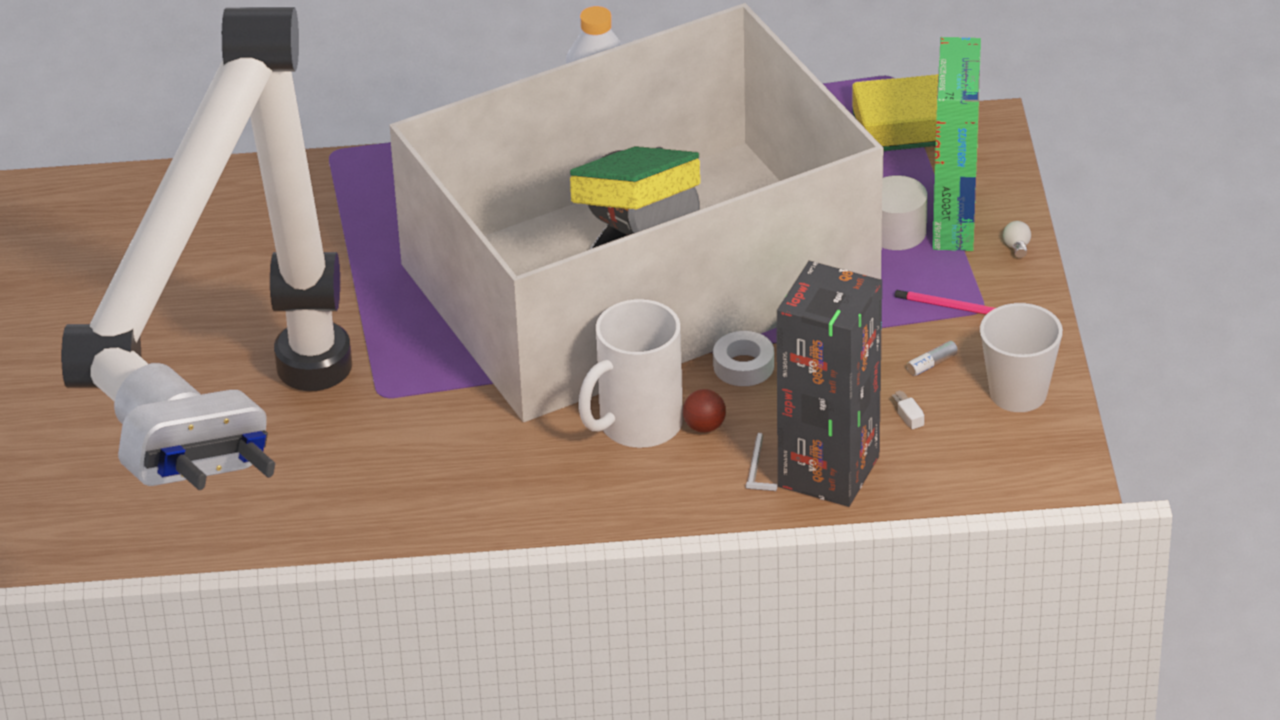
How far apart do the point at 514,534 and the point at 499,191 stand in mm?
425

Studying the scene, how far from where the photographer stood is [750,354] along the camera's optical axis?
3712 mm

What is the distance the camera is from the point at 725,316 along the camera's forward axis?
369.9 centimetres

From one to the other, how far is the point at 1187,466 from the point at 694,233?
108.7 cm

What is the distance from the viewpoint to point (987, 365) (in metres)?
3.628

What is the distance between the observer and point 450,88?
5075 mm

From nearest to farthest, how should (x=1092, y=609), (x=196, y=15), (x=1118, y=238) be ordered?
(x=1092, y=609), (x=1118, y=238), (x=196, y=15)

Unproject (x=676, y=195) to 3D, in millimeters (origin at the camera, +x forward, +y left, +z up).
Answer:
(3742, -34, 155)

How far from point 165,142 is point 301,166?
1.561m

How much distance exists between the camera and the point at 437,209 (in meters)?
3.670

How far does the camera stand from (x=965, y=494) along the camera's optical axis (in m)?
3.566

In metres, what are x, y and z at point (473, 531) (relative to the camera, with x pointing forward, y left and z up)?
(3.548, 0.148, -0.153)

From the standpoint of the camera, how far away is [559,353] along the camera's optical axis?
362.2 centimetres

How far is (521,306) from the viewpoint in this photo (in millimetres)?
3563

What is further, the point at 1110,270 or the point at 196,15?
the point at 196,15

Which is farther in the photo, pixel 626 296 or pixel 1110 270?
pixel 1110 270

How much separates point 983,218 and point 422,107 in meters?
1.350
